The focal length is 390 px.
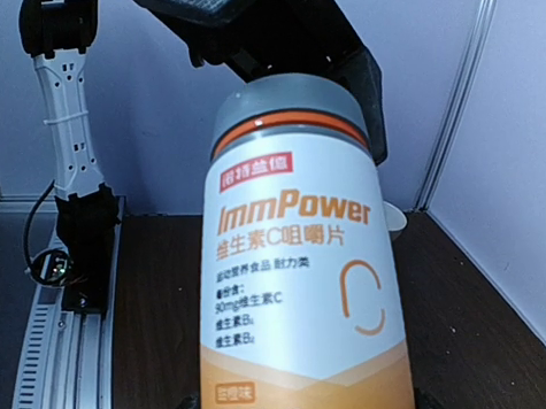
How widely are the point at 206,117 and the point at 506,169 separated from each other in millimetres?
616

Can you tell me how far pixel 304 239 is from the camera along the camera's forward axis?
0.267 feet

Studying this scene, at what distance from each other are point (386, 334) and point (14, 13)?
74.2 centimetres

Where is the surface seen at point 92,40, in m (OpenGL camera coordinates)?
(-0.230, 0.204, -0.427)

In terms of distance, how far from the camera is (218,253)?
0.290ft

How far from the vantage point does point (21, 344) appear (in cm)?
42.9

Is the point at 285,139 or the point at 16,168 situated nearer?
the point at 285,139

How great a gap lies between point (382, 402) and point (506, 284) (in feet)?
2.569

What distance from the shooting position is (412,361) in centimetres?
51.8

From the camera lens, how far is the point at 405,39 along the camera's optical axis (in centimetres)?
72.9

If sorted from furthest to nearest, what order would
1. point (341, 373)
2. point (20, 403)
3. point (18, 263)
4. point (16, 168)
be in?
point (16, 168)
point (18, 263)
point (20, 403)
point (341, 373)

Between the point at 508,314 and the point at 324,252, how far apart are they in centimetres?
72.8

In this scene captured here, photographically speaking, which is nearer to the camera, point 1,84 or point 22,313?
point 22,313

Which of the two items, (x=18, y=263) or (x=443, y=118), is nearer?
(x=18, y=263)

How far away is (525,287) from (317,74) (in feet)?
2.244

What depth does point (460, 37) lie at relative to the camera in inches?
29.63

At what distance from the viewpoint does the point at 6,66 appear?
56.2cm

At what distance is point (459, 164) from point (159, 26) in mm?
715

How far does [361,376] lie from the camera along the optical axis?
7.0 cm

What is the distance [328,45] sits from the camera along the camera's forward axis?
188 mm

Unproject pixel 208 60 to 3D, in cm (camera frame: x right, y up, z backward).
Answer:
(-3.2, 7.0, -18.0)

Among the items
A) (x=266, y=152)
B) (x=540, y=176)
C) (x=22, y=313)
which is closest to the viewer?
(x=266, y=152)

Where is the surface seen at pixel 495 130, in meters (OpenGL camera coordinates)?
(0.476, 0.161, -0.732)
